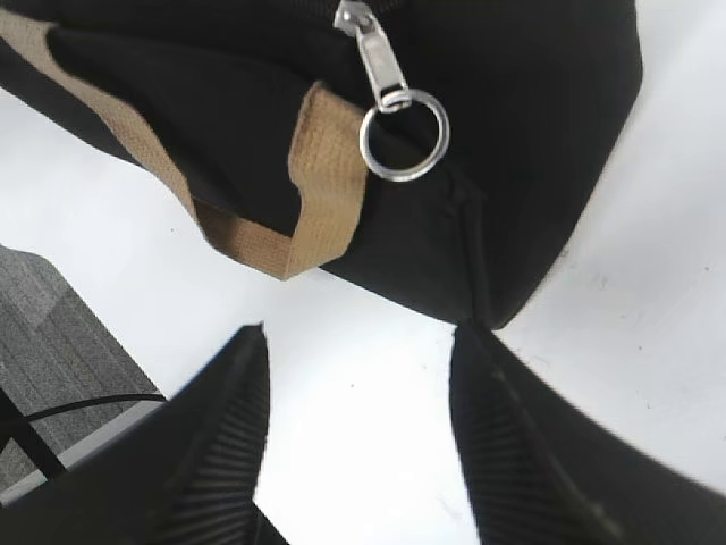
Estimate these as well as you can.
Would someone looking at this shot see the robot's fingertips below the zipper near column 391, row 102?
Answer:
Yes.
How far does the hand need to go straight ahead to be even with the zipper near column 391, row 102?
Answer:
To be level with the zipper near column 391, row 102, the gripper must still advance 6.1 centimetres.
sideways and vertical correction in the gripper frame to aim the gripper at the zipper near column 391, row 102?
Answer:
To line the gripper up with the zipper near column 391, row 102 in its own frame, it should move 1.0 centimetres to the right and 4.6 centimetres up.
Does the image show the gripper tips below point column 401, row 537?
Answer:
No.
